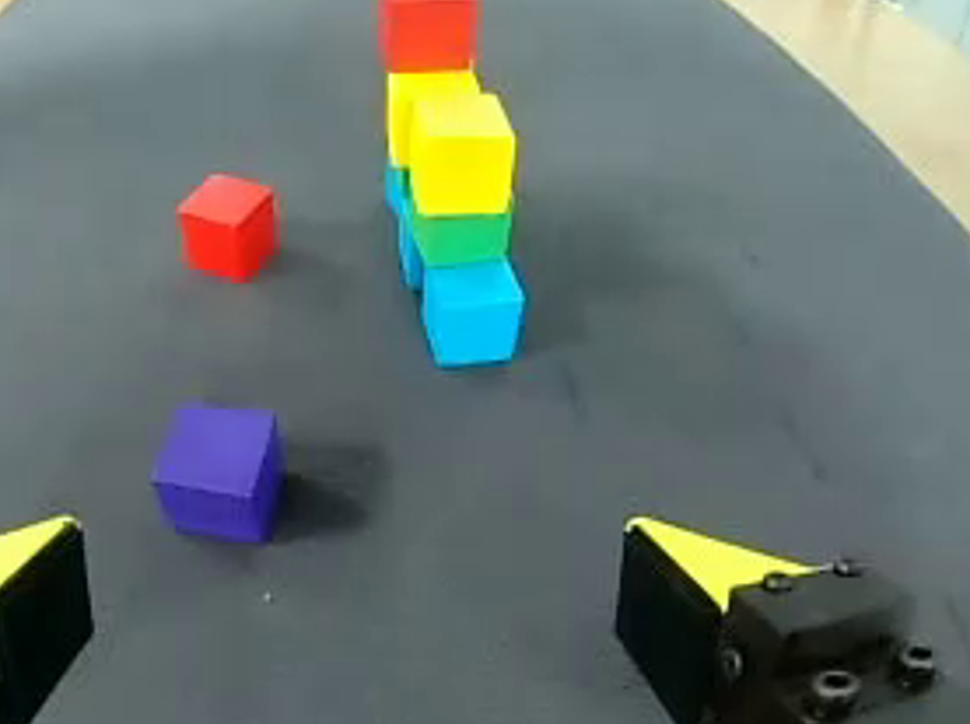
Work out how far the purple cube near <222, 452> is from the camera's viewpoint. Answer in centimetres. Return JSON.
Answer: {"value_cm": 20.4}
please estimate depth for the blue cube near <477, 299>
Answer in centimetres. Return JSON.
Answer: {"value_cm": 25.6}
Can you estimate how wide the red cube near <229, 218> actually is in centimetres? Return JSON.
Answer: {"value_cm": 3.9}
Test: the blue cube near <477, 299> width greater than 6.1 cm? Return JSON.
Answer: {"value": false}
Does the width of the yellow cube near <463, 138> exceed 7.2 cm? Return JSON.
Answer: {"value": false}
